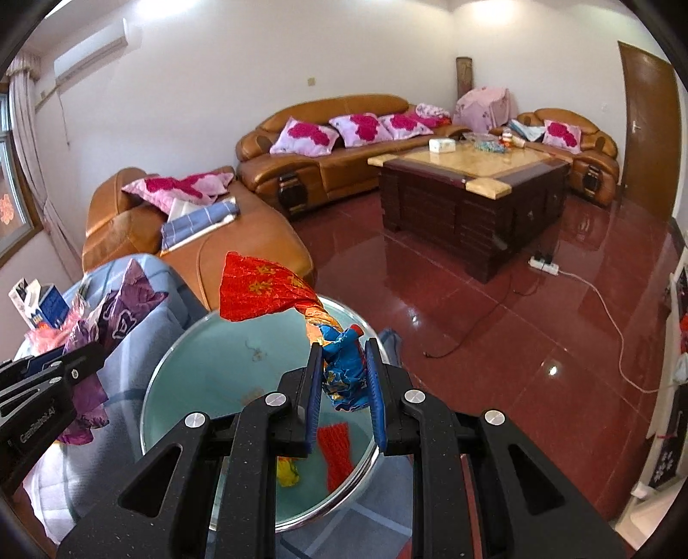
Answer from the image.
> Give a pixel on the teal basin, and its distance along the optical axis in m. Write "None" for anything that's not in the picture.
(x=180, y=378), 0.22 metres
> How far away does the point at (x=271, y=68) sit from the point where this was shot? In m, please. Digits only.
1.95
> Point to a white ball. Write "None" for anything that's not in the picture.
None
